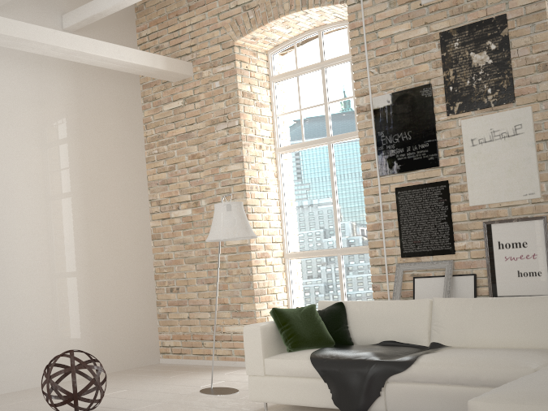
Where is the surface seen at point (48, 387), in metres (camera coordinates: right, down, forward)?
(-1.79, 1.45, 5.53)

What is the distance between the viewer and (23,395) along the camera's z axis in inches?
273

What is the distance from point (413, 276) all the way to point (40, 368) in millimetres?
3981

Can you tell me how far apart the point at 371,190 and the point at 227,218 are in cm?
188

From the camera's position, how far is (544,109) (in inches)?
260

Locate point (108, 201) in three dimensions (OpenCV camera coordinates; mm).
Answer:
(-2002, -51, 8638)

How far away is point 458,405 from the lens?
474 cm

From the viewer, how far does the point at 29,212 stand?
7.65 metres

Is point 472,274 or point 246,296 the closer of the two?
point 472,274

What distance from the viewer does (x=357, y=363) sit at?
16.8 ft

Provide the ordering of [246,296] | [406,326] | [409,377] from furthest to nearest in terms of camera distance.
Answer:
[246,296] > [406,326] > [409,377]

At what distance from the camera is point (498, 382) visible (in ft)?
15.1

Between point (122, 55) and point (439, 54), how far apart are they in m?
3.24

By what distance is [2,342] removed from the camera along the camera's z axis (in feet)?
23.5

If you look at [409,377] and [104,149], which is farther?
[104,149]

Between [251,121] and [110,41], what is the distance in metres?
2.12

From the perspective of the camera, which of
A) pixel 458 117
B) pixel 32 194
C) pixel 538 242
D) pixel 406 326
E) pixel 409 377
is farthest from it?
pixel 32 194

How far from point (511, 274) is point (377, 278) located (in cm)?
125

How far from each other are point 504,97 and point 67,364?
515cm

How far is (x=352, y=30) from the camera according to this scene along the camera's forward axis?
301 inches

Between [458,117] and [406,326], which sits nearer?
[406,326]

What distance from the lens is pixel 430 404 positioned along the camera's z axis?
484 centimetres

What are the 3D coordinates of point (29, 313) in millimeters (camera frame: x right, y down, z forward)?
(-2622, 1169, 7484)
